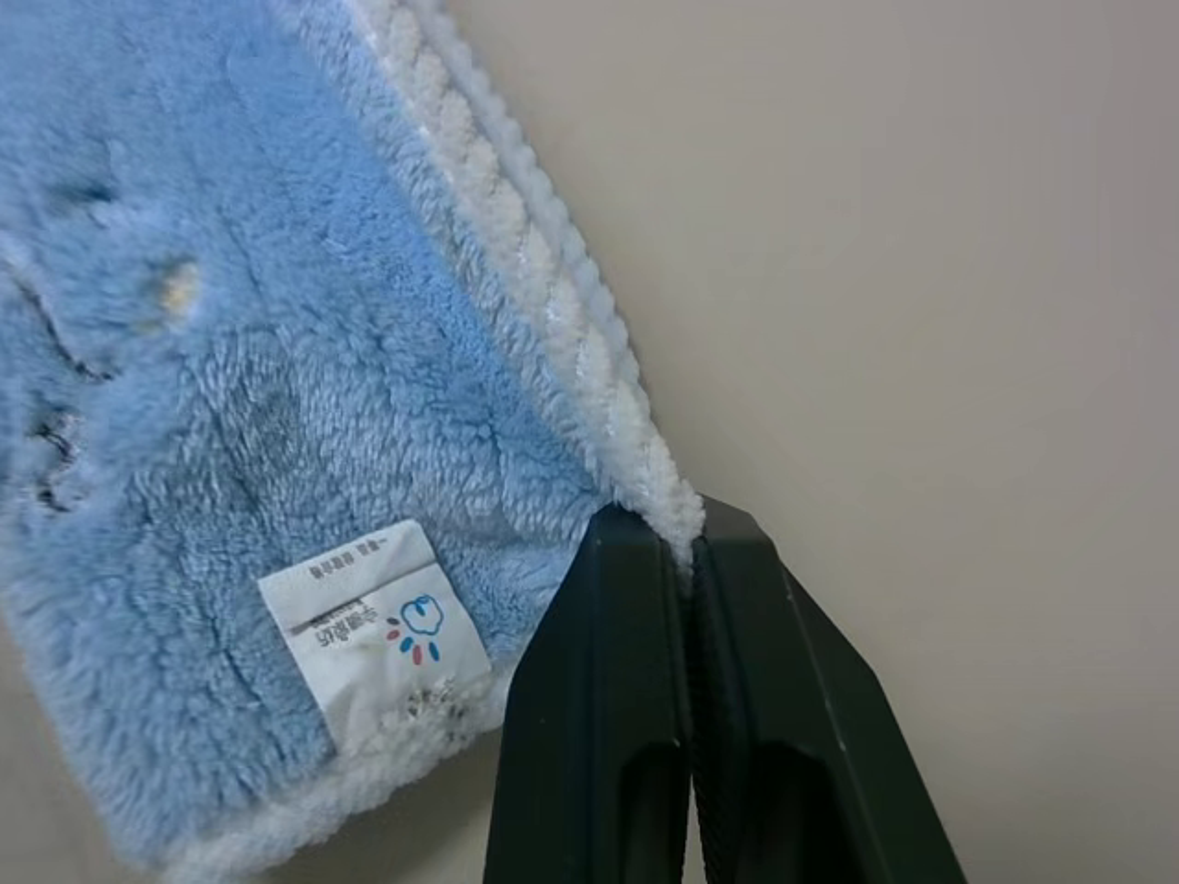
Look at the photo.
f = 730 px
The small white printed tag at column 374, row 639 has a width of 21 mm.
In this image, the depth of the small white printed tag at column 374, row 639 is roughly 93 mm.
